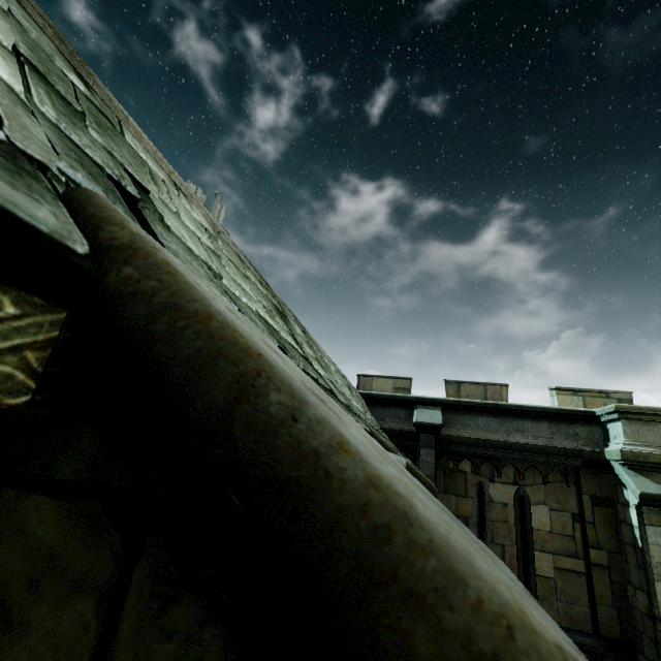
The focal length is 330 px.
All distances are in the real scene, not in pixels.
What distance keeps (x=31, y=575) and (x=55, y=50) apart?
1.94m

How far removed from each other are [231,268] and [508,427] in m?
9.17

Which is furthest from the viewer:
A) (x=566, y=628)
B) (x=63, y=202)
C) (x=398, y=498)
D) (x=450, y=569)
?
(x=566, y=628)

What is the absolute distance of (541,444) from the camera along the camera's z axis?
8.49 m

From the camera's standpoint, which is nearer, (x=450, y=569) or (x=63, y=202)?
(x=450, y=569)

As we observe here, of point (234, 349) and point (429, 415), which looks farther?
point (429, 415)

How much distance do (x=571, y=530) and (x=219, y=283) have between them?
1034 centimetres

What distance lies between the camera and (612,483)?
775 centimetres

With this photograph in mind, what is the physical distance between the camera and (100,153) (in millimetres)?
1186

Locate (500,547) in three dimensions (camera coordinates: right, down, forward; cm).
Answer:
(422, 540, 820)

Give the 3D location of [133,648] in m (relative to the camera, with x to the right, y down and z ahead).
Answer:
(-0.25, 0.41, 0.42)

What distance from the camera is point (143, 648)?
41 centimetres

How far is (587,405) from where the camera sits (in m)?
11.8

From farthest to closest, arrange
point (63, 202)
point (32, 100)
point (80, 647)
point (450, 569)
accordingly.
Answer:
point (32, 100), point (63, 202), point (80, 647), point (450, 569)

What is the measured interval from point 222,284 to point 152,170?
2.61 ft

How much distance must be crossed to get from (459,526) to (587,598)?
10491mm

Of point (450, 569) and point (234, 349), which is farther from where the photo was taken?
point (234, 349)

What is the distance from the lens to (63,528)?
52 centimetres

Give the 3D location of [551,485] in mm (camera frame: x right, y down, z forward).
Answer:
(5593, 3943, 8383)

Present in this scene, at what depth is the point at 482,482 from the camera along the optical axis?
28.7 ft

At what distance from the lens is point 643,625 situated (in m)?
6.55

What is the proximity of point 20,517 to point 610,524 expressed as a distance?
1110 centimetres

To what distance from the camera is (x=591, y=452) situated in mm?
8164
